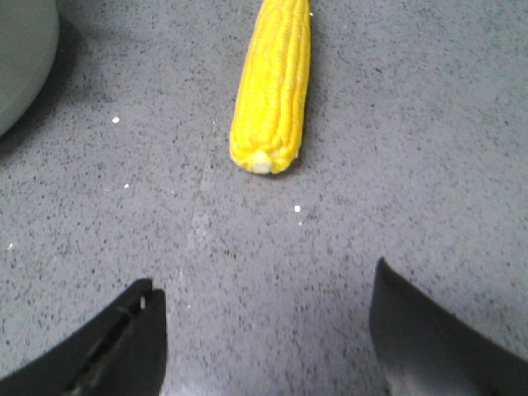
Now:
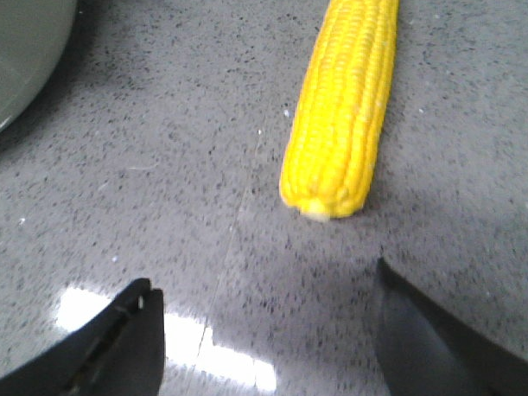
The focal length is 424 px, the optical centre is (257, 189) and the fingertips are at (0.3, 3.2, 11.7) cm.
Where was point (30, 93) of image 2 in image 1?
[21, 108]
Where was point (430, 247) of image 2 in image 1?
[359, 191]
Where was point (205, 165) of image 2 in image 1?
[170, 151]
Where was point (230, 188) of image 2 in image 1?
[192, 166]
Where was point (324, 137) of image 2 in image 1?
[258, 101]
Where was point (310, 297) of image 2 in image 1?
[266, 242]
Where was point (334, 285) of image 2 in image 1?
[285, 229]
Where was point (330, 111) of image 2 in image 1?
[261, 83]
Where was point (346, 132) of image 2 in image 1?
[275, 96]
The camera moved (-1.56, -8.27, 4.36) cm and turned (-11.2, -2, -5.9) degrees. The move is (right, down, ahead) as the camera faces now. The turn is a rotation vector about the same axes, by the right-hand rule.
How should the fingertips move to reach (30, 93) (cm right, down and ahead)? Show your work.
In image 1: (21, 108)
Lens distortion: small
Without the rotation = (21, 108) rotated by (11.2, 2, 5.9) degrees = (40, -5)
Shift in y = -5 - 93 = -98 px
Pixels from centre = -5 - 189 = -194 px
Depth = (focal length * move down - pixels from centre * move ahead) / shift = (424 * (-8.27) - (-194) * 4.36) / (-98) = (-3506.48 - (-845.84)) / (-98) = -2660.64 / (-98) = 27.1 cm
Right of the camera ~ -14.3 cm
Down from the camera ~ -6.1 cm
Offset = (right, down, depth) - fingertips = (-14.3, -6.1, 27.1) - (0.3, 3.2, 11.7) = (-14.6, -9.3, 15.4) cm
If I closed now, would that point be between the fingertips? no
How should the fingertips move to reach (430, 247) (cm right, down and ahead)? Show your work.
In image 1: (359, 191)
Lens distortion: small
Without the rotation = (359, 191) rotated by (11.2, 2, 5.9) degrees = (380, 119)
Shift in y = 119 - 247 = -128 px
Pixels from centre = 119 - 189 = -70 px
Depth = (focal length * move down - pixels from centre * move ahead) / shift = (424 * (-8.27) - (-70) * 4.36) / (-128) = (-3506.48 - (-305.2)) / (-128) = -3201.28 / (-128) = 25.0 cm
Right of the camera = (x - centre x) * depth / focal length = (430 - 257) * 25.0 / 424 = 10.2 cm
Down from the camera = (y - centre y) * depth / focal length = (247 - 189) * 25.0 / 424 = 3.4 cm
Offset = (right, down, depth) - fingertips = (10.2, 3.4, 25.0) - (0.3, 3.2, 11.7) = (9.9, 0.2, 13.3) cm
If I closed now, would that point be between the fingertips? no
